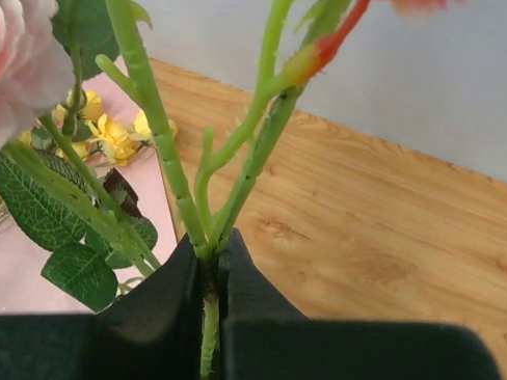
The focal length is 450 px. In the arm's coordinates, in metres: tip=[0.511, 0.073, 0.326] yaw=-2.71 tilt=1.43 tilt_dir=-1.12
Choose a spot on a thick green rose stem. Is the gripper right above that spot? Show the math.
Thick green rose stem: pixel (132, 39)
Going straight down, the gripper lands at: (265, 379)
Error right in the picture ≈ -0.006 m
Error up in the picture ≈ 0.011 m
Picture right, in the arm's axes = (cos(yaw), sin(yaw)) = (cos(-2.71), sin(-2.71)) = (-0.908, -0.418)
Picture up, in the arm's axes = (-sin(yaw), cos(yaw)) = (0.418, -0.908)
Move = error right * picture right + error up * picture up = -0.006 * (-0.908, -0.418) + 0.011 * (0.418, -0.908) = (0.010, -0.007) m
New position = tip + move = (0.511, 0.073) + (0.010, -0.007) = (0.521, 0.066) m
Distance to move = sqrt(0.010^2 + (-0.007)^2) = 0.012 m
Lined up (within 0.02 m)? 0.012 < 0.02, so yes
